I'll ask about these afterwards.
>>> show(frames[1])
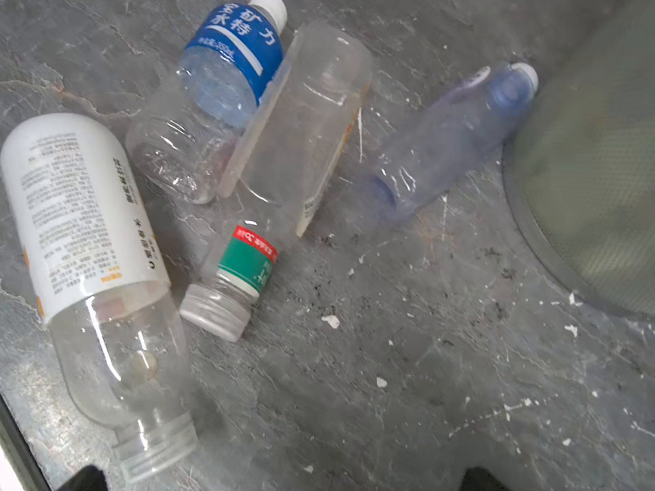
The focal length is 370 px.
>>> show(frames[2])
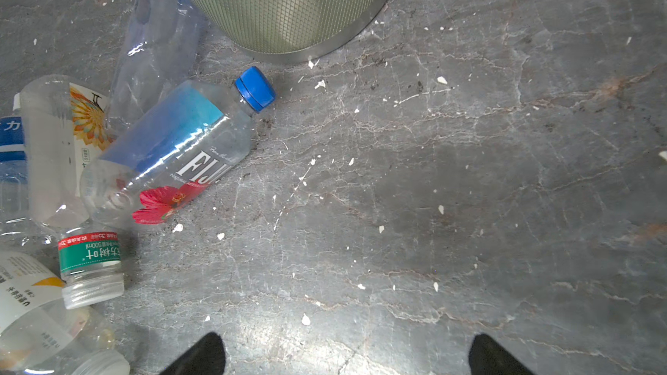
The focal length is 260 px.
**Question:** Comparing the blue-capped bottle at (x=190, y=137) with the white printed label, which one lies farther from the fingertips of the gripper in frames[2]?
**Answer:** the white printed label

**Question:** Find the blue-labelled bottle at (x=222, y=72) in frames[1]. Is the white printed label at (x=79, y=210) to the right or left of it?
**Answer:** left

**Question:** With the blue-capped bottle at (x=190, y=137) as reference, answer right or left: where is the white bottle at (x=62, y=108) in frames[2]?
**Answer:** left

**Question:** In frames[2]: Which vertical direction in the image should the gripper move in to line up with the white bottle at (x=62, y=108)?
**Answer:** up

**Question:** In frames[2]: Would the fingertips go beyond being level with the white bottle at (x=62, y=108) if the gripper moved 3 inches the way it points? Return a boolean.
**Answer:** false

